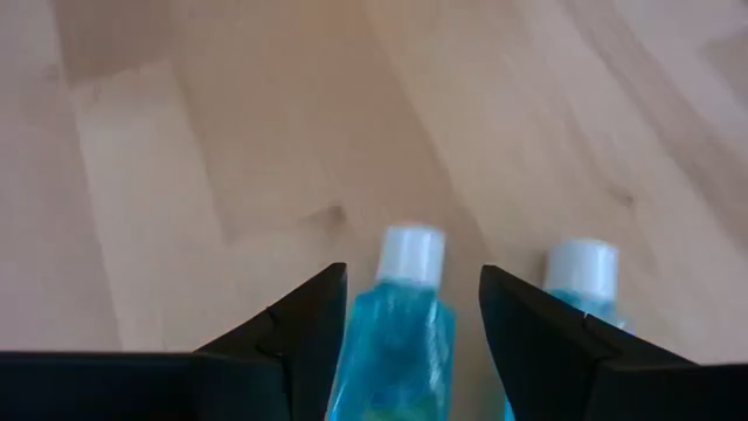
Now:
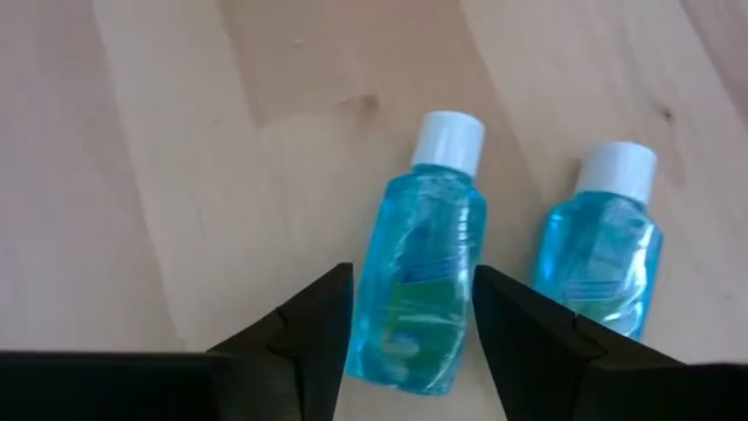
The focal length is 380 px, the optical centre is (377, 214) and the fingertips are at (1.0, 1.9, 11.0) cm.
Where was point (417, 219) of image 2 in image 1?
[386, 335]
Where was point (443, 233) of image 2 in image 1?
[413, 347]
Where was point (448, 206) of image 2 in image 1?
[415, 319]
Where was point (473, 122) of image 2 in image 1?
[432, 234]
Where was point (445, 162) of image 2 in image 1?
[408, 275]
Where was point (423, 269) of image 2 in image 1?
[395, 389]
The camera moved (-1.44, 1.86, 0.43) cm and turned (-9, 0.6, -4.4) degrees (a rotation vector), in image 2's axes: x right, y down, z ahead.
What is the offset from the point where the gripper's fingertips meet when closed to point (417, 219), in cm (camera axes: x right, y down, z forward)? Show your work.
Same point in image 1: (386, 335)
Lens distortion: small
Without the rotation = (386, 335) rotated by (9, -0.6, 4.4) degrees = (375, 272)
Parallax in y = 272 - 219 = 53 px
Pixels from centre = 272 - 214 = 58 px
Depth = (focal length × move down - pixels from centre × move ahead) / parallax = (380 × 1.86 - 58 × 0.43) / 53 = (706.8 - 24.94) / 53 = 681.86 / 53 = 12.9 cm
Right of the camera = (x - centre x) × depth / focal length = (417 - 377) × 12.9 / 380 = 1.4 cm
Down from the camera = (y - centre y) × depth / focal length = (219 - 214) × 12.9 / 380 = 0.2 cm
From the fingertips = (right, down, depth) - fingertips = (1.4, 0.2, 12.9) - (1.0, 1.9, 11.0) = (0.4, -1.7, 1.9) cm
Between the fingers? no
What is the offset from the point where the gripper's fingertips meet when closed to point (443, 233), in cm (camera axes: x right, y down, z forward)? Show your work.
Same point in image 1: (413, 347)
Lens distortion: small
Without the rotation = (413, 347) rotated by (9, -0.6, 4.4) degrees = (400, 285)
Parallax in y = 285 - 233 = 52 px
Pixels from centre = 285 - 214 = 71 px
Depth = (focal length × move down - pixels from centre × move ahead) / parallax = (380 × 1.86 - 71 × 0.43) / 52 = (706.8 - 30.53) / 52 = 676.27 / 52 = 13.0 cm
Right of the camera = (x - centre x) × depth / focal length = (443 - 377) × 13.0 / 380 = 2.3 cm
Down from the camera = (y - centre y) × depth / focal length = (233 - 214) × 13.0 / 380 = 0.7 cm
From the fingertips = (right, down, depth) - fingertips = (2.3, 0.7, 13.0) - (1.0, 1.9, 11.0) = (1.3, -1.2, 2.0) cm
Between the fingers? no
